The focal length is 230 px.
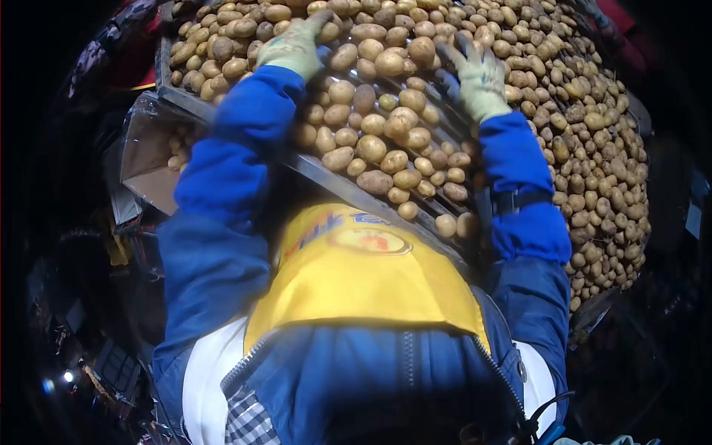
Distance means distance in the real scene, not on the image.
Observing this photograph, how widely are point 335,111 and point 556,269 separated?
400mm

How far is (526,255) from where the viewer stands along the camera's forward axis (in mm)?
230

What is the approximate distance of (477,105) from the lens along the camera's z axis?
0.278 m

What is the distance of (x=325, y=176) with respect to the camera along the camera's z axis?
1.166 ft

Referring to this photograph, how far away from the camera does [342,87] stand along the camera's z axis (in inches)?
12.00

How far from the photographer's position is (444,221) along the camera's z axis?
1.456 feet

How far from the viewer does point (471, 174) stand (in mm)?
430

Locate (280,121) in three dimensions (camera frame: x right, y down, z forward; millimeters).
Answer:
(-110, -153, 231)

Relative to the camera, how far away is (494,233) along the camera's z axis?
0.292 m

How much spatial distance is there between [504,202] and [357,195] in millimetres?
238

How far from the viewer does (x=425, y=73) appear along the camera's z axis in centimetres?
33.4

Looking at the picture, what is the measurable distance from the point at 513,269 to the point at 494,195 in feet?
0.459

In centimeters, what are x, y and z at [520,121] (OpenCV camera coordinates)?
(22.9, -19.3, 25.4)

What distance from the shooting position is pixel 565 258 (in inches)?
8.93

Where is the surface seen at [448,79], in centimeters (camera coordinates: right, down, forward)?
(13.3, -28.8, 29.7)
